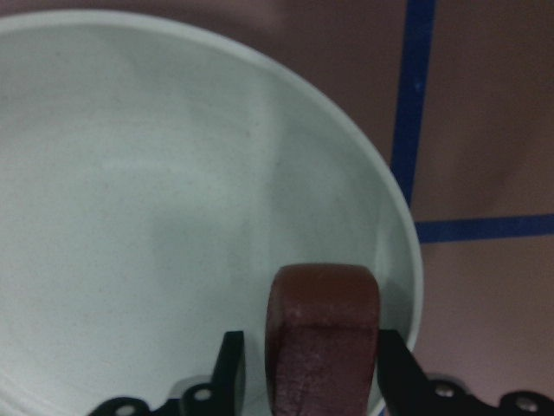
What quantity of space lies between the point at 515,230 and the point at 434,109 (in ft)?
0.218

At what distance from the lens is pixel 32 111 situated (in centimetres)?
12.3

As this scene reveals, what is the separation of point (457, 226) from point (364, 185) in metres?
0.057

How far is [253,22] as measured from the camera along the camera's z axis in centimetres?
12.6

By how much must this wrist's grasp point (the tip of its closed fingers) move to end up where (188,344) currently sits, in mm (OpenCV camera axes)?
(-50, -2, 5)

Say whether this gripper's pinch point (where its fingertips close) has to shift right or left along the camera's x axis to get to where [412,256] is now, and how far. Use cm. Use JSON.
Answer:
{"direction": "right", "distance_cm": 3.2}

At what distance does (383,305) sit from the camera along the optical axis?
0.153 meters

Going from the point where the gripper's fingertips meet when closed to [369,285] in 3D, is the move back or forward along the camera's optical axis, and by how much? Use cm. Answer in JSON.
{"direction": "back", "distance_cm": 3.5}

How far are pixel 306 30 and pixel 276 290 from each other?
0.084 meters

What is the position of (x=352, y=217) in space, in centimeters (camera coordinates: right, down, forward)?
(2.6, 0.4, 14.4)

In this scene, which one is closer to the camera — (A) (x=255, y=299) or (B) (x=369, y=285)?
(B) (x=369, y=285)

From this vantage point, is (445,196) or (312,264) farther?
(445,196)

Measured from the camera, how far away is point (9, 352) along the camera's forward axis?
0.515ft

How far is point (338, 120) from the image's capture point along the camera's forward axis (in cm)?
11.3

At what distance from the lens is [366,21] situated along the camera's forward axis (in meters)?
0.129

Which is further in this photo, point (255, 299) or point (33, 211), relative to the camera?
point (255, 299)

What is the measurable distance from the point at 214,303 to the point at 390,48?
0.374ft

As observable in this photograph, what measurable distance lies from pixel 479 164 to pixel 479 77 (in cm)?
3.3

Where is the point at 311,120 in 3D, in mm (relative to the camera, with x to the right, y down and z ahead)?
(9, -26, 120)

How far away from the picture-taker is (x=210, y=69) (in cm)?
11.2

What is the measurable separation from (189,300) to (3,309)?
0.069m

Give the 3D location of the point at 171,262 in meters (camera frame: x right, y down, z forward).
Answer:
(-0.041, 0.021, 0.151)

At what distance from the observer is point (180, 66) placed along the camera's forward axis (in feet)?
0.369

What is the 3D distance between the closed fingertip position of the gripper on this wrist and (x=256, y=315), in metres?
0.026

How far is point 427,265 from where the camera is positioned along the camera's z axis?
0.168 meters
